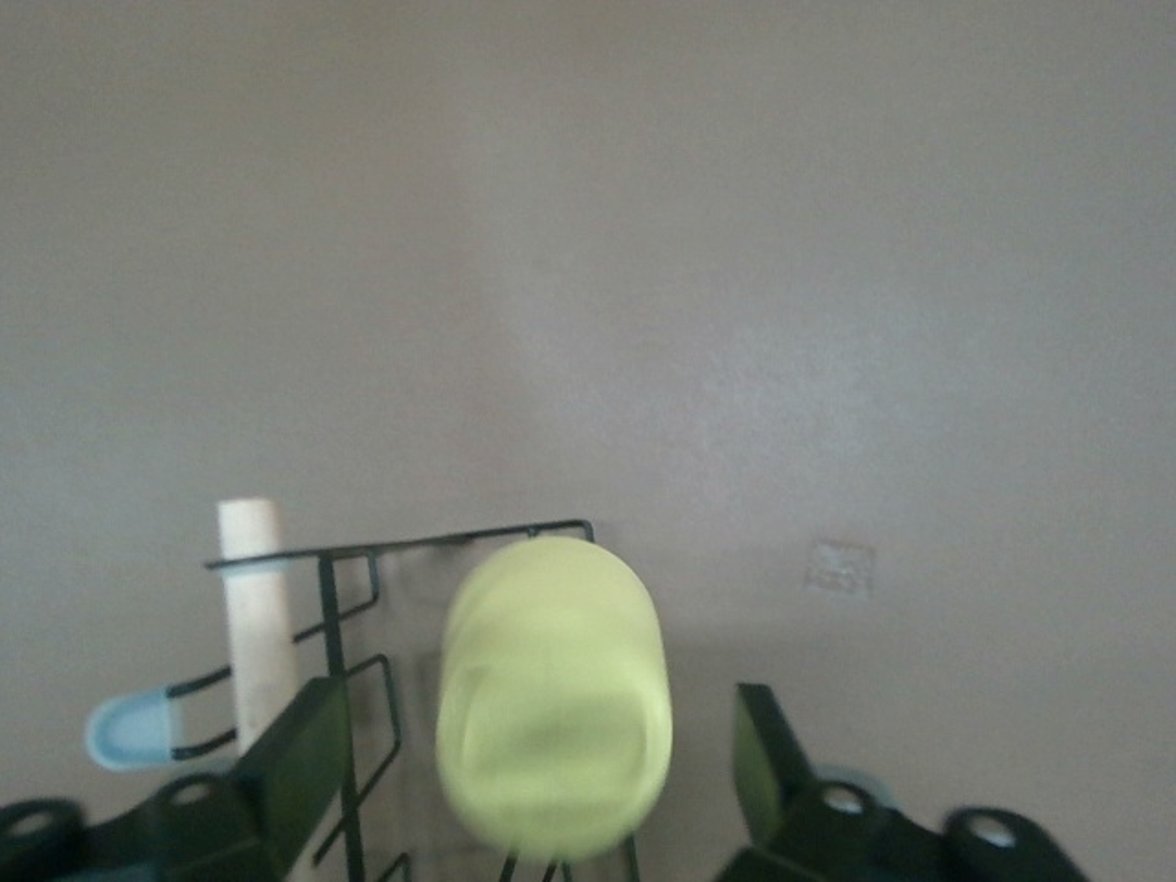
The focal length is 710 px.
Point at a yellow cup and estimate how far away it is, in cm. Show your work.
Position in the image: (554, 699)
Edge pixels: (438, 699), (671, 699)
Span in the image = 671 - 438 = 233 px
Real span ~ 5.6 cm
Distance from the camera = focal length * real span / span in the image = 710 * 5.6 / 233 = 17.1 cm
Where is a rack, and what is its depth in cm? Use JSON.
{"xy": [351, 609], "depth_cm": 34.5}
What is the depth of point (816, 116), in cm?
34.3
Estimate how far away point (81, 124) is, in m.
0.39
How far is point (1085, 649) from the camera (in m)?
0.30
